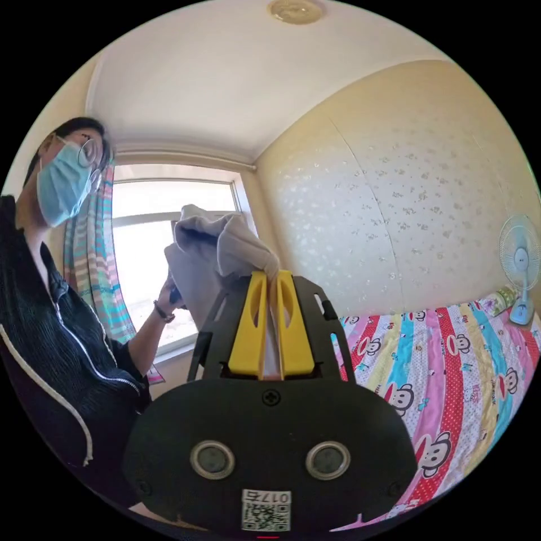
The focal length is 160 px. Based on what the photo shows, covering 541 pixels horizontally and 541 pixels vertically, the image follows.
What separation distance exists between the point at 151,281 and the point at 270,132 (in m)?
2.184

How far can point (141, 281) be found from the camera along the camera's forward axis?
114.3 cm

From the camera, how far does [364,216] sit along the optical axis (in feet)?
3.837

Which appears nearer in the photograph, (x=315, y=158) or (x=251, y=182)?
(x=315, y=158)

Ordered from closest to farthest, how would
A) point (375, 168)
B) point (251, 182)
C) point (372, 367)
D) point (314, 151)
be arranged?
point (372, 367) → point (375, 168) → point (314, 151) → point (251, 182)

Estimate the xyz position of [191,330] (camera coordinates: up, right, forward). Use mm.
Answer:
(-535, -751, 1354)

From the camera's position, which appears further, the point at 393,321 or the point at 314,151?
the point at 314,151

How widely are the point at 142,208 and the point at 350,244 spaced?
2.141 meters

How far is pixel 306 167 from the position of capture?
1.447 metres

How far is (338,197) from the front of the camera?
129.6 cm

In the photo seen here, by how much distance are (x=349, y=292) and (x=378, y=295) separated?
294 mm

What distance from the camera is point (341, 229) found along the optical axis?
1360 millimetres

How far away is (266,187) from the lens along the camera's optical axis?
1.921 meters

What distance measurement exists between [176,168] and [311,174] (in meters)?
1.547

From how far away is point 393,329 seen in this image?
920 millimetres

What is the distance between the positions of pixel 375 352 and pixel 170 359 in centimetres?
149.4

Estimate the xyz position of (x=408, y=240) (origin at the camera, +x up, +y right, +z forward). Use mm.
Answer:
(269, 1103, 937)

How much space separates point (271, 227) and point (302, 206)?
515 millimetres

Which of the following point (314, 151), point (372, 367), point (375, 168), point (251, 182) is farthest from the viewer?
point (251, 182)

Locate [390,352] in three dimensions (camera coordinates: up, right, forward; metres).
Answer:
(-0.475, 0.747, 0.722)

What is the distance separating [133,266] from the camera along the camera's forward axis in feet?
3.650

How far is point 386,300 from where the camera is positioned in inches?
45.71
